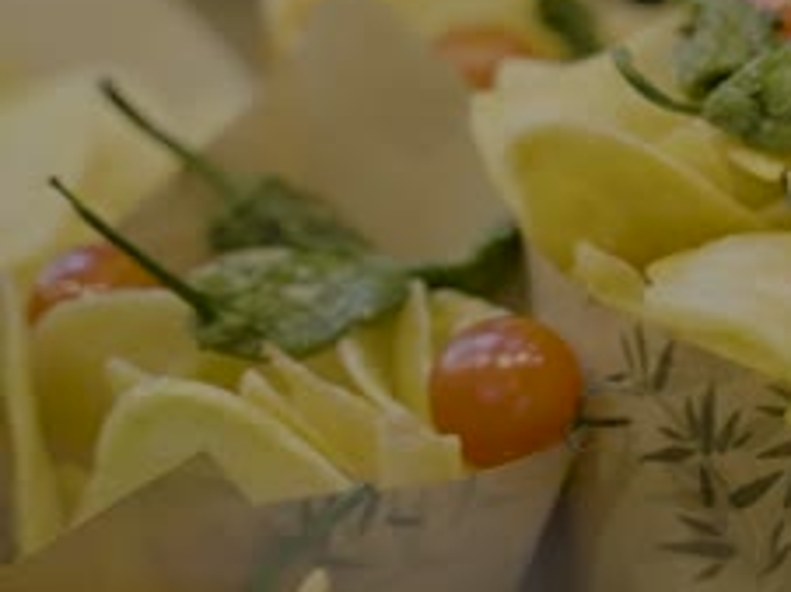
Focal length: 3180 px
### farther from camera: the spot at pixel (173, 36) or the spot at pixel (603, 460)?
The spot at pixel (173, 36).

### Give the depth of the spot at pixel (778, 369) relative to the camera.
Roughly 0.501 m.

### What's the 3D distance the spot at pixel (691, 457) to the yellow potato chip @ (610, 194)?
Roughly 0.049 m.

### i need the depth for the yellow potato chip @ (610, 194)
Roughly 0.532 m.

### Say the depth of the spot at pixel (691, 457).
Roughly 0.510 m.

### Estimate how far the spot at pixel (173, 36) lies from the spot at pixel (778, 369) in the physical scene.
Roughly 0.253 m.

